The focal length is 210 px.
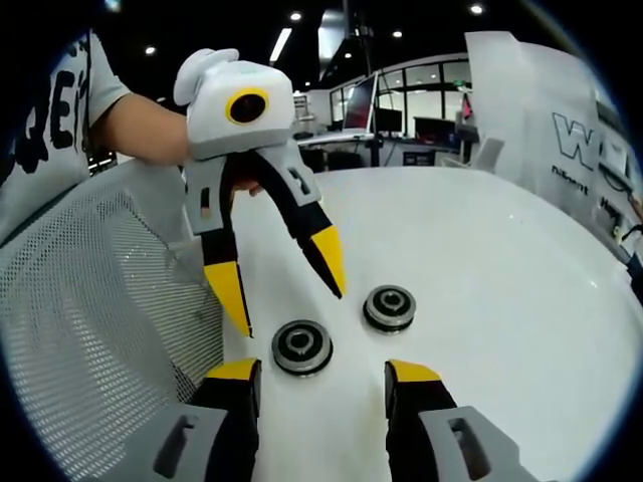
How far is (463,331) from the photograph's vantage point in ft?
0.493

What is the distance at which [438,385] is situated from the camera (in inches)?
2.72

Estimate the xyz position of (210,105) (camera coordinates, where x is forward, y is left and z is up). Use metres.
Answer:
(0.088, 0.067, 0.089)

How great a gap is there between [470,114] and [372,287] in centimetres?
267.7

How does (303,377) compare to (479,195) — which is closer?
(303,377)

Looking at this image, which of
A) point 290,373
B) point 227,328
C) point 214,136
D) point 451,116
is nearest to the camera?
point 214,136

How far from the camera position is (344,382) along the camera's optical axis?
130mm

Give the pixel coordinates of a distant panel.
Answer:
(575, 141)

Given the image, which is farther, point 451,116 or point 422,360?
point 451,116

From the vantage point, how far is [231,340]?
0.160 meters

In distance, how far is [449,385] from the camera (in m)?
0.114

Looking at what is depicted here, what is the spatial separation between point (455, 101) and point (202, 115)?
3.731 m

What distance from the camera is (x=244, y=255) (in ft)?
0.874

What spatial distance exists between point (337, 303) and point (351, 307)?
0.045ft

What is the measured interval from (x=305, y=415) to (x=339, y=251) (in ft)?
0.378

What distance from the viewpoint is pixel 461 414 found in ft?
0.142

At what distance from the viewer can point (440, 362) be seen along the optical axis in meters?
0.132

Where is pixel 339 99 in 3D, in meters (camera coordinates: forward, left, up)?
(3.841, -0.347, 3.538)
